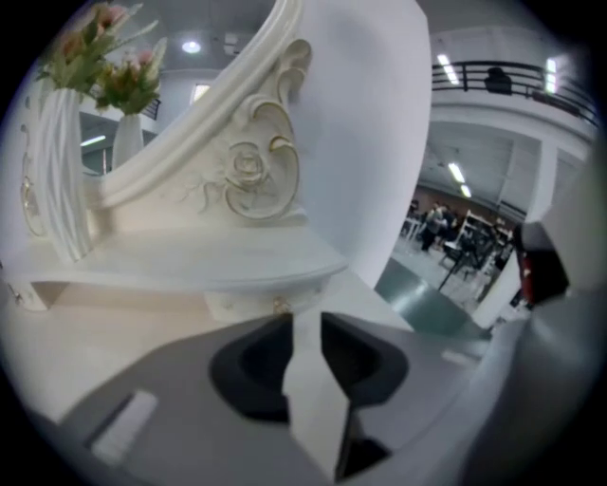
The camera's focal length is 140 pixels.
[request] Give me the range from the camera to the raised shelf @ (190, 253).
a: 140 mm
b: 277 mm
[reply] a
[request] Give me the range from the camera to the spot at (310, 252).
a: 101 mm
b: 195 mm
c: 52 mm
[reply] b
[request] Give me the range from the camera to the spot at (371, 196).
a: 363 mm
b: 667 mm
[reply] a
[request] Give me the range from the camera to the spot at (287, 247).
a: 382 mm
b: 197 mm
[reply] b
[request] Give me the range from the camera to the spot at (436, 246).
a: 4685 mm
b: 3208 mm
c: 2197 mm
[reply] b
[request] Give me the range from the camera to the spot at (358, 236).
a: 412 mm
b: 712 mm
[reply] a
